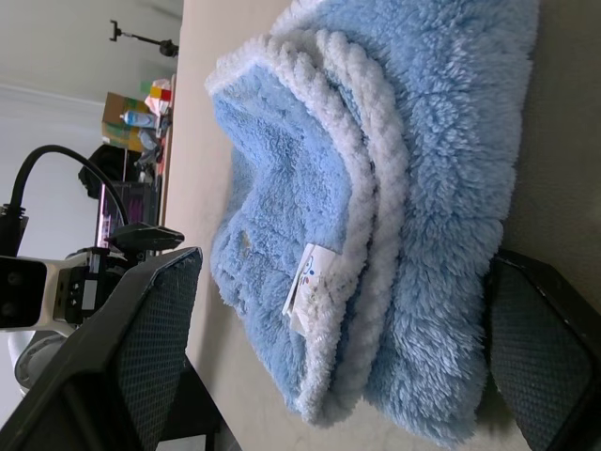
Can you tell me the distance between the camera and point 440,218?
7.9 centimetres

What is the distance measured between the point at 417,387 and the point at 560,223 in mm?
48

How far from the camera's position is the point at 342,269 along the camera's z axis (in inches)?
3.30

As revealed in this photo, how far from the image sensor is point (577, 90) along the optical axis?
7.5 centimetres

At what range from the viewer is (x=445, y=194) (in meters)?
0.08

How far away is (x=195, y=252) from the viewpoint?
0.321 ft

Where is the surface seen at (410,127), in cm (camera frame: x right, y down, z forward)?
(2.5, -2.1, 8.0)

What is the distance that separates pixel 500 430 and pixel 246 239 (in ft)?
0.36

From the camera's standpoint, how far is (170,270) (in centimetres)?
8.0

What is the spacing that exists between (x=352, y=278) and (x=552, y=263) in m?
0.04

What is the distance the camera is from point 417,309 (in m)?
0.08

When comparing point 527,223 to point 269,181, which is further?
point 269,181

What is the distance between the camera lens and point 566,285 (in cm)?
6.9

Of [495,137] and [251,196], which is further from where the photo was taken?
[251,196]

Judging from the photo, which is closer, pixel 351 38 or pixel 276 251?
pixel 351 38

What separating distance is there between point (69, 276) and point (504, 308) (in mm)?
248

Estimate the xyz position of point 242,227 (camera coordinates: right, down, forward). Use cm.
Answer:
(-2.4, 0.1, 16.5)

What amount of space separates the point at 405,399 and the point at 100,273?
8.66 inches

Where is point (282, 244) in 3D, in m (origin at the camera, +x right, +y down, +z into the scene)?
(-0.005, 0.007, 0.142)

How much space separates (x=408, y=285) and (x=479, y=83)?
0.04 meters

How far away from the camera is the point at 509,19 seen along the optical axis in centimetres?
7.5
